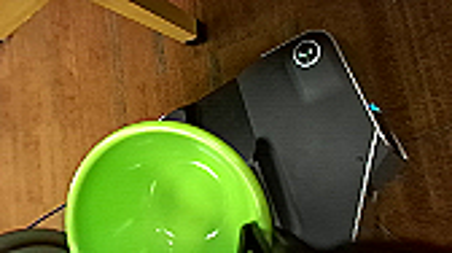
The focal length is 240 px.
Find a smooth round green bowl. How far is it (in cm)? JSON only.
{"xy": [165, 195], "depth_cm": 16.5}
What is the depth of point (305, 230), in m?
0.464
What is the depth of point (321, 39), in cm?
48.6
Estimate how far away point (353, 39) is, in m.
0.697
